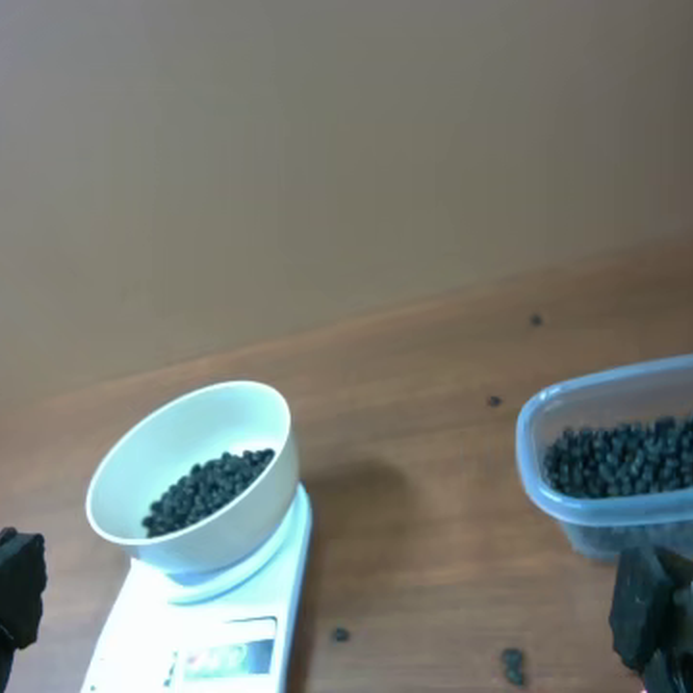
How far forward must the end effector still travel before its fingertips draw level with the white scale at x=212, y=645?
22.6cm
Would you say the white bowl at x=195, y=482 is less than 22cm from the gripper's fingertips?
no
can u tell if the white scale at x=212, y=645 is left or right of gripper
left
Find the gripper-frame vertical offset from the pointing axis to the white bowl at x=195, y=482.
down: 23.9cm
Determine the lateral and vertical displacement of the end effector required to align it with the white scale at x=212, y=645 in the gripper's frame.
left: 8.1cm, then down: 28.8cm
